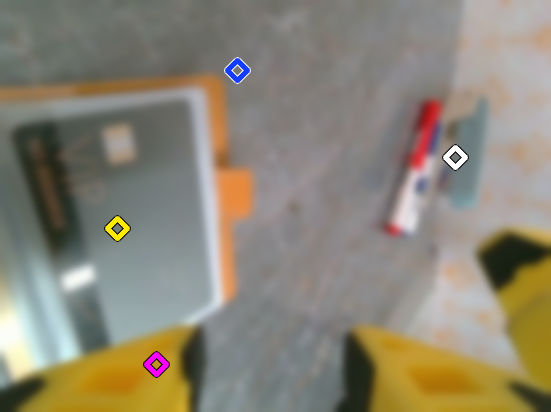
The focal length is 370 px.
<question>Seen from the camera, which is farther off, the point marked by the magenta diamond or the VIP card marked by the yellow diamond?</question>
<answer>the VIP card marked by the yellow diamond</answer>
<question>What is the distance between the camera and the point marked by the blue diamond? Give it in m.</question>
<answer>0.160 m</answer>
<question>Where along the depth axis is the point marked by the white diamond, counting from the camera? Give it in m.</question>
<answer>0.407 m</answer>
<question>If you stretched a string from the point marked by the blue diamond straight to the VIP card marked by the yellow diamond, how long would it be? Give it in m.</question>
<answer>0.088 m</answer>
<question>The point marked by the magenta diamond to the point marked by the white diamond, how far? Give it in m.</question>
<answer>0.413 m</answer>
